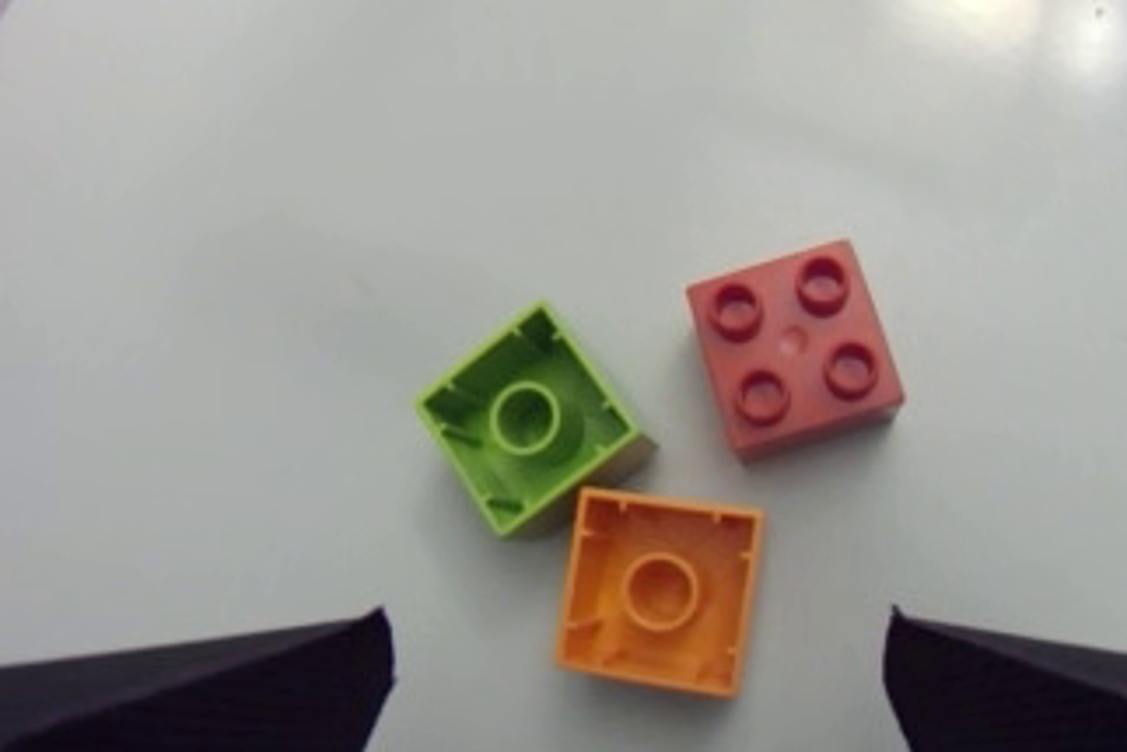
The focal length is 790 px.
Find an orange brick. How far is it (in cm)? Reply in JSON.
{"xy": [663, 554], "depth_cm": 13.7}
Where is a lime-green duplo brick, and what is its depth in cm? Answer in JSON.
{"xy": [523, 414], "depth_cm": 14.7}
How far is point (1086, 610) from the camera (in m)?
0.134
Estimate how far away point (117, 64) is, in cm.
22.4
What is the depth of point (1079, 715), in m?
0.061
